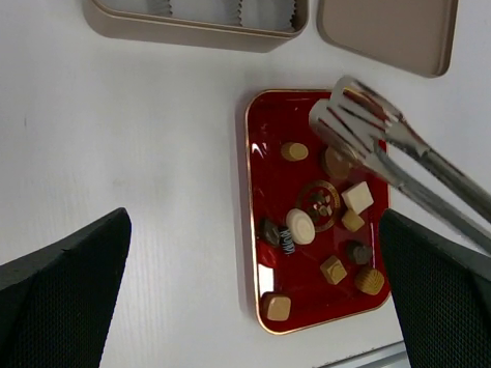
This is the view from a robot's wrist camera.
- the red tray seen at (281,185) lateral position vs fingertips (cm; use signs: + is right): +2.3
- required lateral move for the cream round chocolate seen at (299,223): right
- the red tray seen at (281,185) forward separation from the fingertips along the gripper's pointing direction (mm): 171
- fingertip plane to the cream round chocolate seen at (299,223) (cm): 13.9
